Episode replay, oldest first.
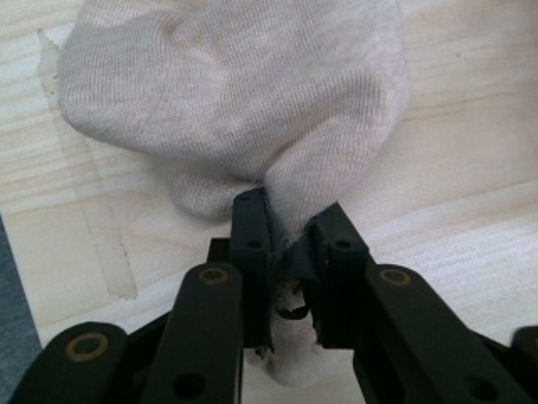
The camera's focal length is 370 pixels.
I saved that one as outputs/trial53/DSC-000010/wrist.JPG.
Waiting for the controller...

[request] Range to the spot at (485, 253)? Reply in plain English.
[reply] The depth is 122 millimeters.
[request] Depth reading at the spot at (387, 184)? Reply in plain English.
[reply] That's 119 millimeters.
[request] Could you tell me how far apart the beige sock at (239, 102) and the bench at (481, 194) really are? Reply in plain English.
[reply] I'd say 85 millimeters.
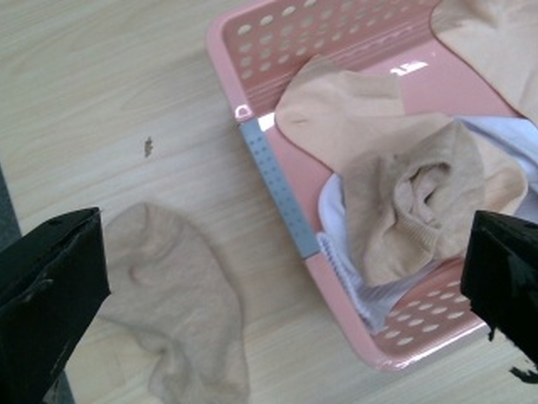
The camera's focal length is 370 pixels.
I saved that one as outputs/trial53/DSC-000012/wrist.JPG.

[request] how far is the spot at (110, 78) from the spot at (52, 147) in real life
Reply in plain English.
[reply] My estimate is 71 millimeters.
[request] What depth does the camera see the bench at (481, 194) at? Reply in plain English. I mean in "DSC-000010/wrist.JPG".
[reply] I'd say 121 millimeters.
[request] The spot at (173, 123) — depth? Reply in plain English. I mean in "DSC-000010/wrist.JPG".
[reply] The camera is 80 millimeters from the spot at (173, 123).
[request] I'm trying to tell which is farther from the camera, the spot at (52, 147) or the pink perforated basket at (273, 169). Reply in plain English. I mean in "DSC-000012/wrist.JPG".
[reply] The spot at (52, 147) is more distant.
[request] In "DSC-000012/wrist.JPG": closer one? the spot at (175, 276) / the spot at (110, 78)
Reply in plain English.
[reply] The spot at (175, 276), I think.
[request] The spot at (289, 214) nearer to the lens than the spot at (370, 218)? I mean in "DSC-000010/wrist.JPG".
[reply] Yes.
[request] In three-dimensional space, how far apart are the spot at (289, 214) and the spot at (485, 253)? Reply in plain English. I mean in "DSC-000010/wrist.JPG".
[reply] It comes to 75 millimeters.
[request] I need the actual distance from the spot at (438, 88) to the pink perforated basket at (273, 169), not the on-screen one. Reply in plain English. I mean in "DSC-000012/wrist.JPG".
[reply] Estimated: 182 millimeters.
